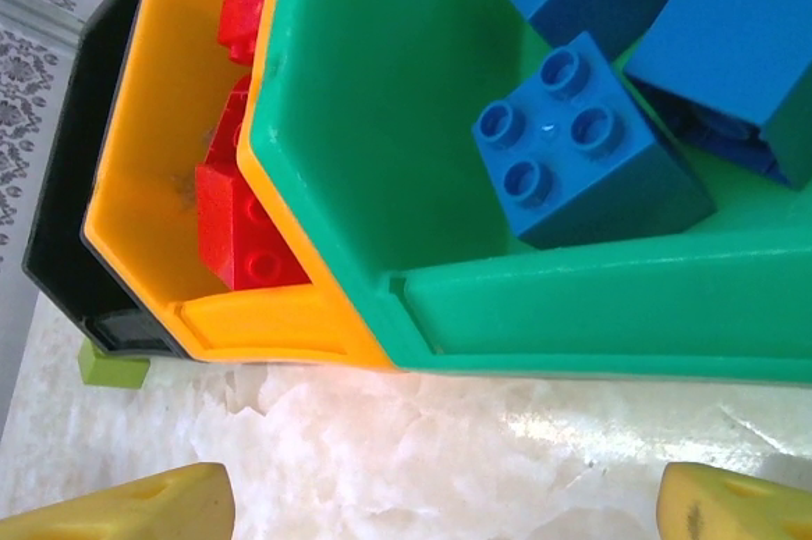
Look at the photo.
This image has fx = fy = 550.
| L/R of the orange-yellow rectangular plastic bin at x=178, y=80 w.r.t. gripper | Left |
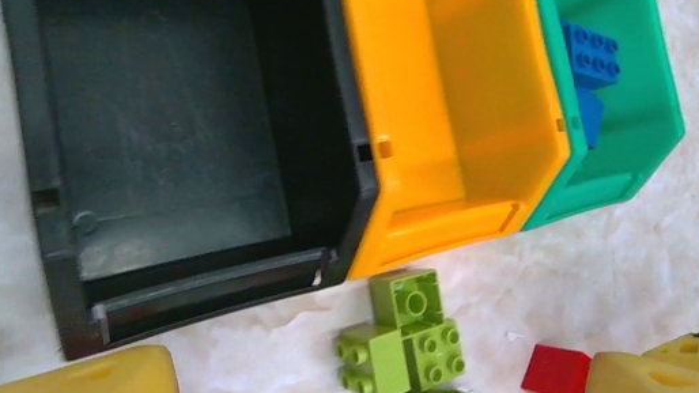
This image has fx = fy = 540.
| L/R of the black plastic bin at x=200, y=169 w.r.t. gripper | Left |
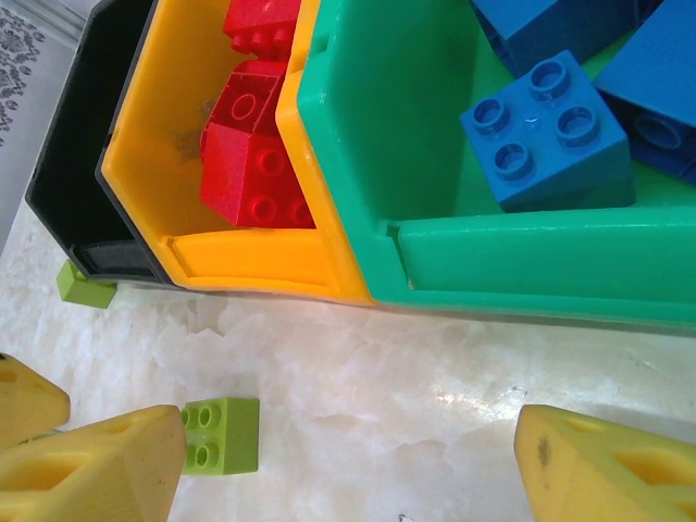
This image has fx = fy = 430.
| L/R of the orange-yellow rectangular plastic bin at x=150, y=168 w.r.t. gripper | Left |
